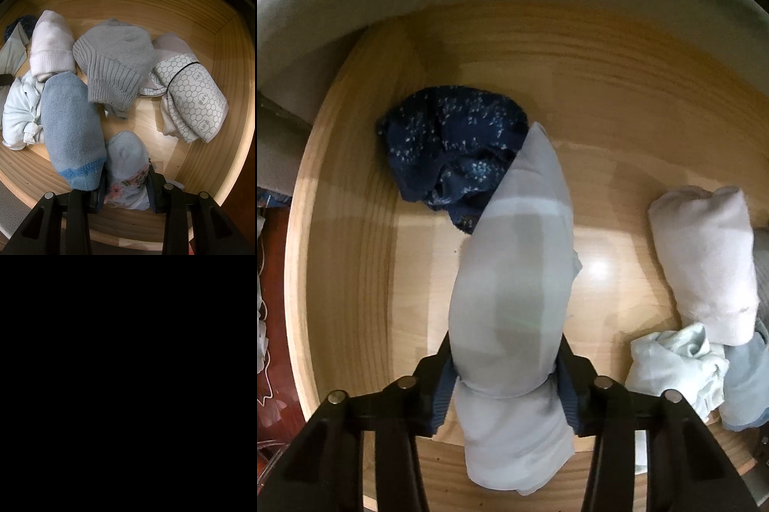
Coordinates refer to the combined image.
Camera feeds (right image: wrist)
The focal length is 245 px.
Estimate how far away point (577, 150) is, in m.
0.13
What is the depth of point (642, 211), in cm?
13.5
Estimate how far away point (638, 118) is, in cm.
12.4
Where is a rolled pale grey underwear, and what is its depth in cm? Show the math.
Position in the image: (514, 274)
Edge pixels: (449, 306), (566, 309)
Size in pixels = √((566 - 449)² + (309 - 306)²) = 117 px
Real size ≈ 4.7 cm
Distance = focal length × real size / size in pixels = 245 × 4.7 / 117 = 9.8 cm
